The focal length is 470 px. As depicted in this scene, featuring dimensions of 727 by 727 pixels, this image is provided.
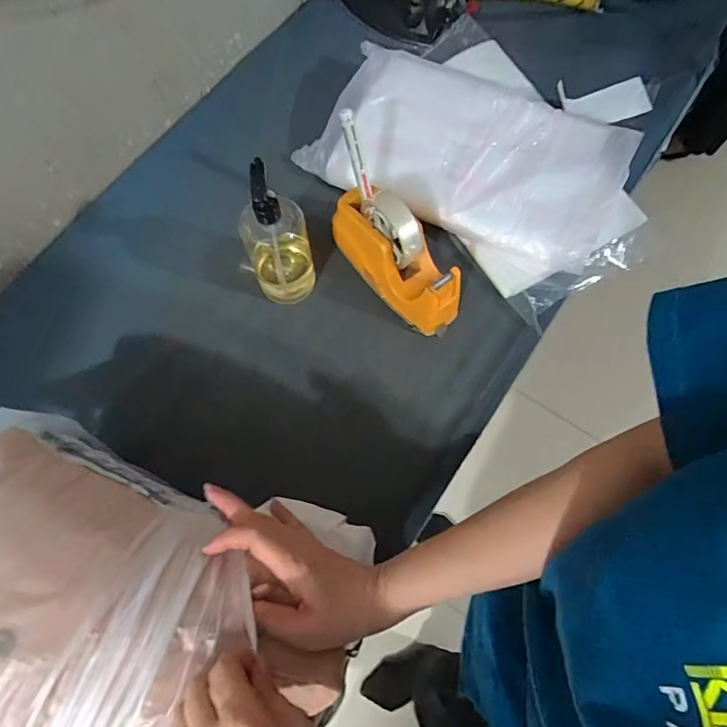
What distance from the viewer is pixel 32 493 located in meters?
0.360

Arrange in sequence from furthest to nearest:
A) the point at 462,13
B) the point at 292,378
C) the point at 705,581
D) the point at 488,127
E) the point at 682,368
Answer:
the point at 462,13, the point at 488,127, the point at 292,378, the point at 682,368, the point at 705,581

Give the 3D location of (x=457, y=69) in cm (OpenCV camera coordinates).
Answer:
(13.5, -42.0, 66.6)

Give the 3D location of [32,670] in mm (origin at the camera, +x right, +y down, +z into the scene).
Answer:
(-213, 198, 299)

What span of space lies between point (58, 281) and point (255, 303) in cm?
27.2

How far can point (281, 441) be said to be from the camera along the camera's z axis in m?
0.567

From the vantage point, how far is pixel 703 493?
0.209m

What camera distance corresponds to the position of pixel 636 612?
21.5 cm

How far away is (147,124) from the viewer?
2.113 ft

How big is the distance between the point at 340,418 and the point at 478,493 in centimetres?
95.0

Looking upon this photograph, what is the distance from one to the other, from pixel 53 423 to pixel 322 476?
0.287m

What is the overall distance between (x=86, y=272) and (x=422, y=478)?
51.1 centimetres

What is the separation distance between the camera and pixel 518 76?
2.201 ft

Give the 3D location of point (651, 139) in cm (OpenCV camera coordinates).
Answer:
(40.8, -31.7, 66.0)

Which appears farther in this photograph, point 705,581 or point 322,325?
point 322,325

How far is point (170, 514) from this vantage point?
0.389 meters

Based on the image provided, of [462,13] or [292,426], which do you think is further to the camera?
[462,13]

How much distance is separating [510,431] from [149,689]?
119.5 centimetres

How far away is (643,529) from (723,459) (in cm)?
5.2

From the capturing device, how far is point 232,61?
0.708m

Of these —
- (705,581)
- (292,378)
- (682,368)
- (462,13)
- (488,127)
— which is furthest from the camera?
(462,13)

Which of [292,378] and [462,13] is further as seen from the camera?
[462,13]

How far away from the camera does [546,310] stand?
1.917ft
